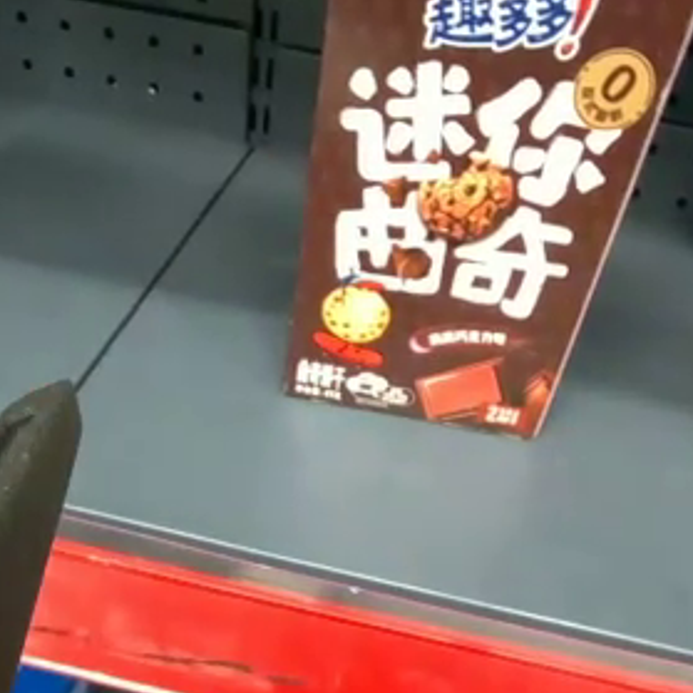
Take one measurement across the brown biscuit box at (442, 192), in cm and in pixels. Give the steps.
Actual size ~ 9.0 cm
Edge pixels: (308, 177), (621, 214)
Apparent size = sqrt((621 - 308)**2 + (214 - 177)**2) = 315 px
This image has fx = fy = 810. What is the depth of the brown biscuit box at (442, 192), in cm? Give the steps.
Depth = focal length * actual size / apparent size = 810 * 9.0 / 315 = 23.1 cm
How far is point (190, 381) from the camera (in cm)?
28.3
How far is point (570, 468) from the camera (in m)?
0.28
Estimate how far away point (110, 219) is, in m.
0.36
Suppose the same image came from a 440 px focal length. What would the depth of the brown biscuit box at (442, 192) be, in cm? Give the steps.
Depth = focal length * actual size / apparent size = 440 * 9.0 / 315 = 12.6 cm
